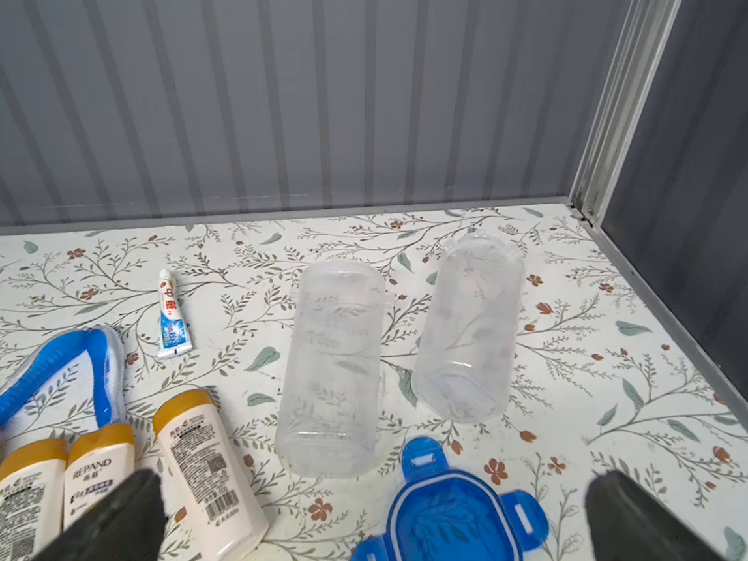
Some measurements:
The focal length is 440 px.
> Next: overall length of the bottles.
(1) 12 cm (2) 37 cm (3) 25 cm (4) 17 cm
(1)
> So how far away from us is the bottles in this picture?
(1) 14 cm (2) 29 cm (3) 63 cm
(2)
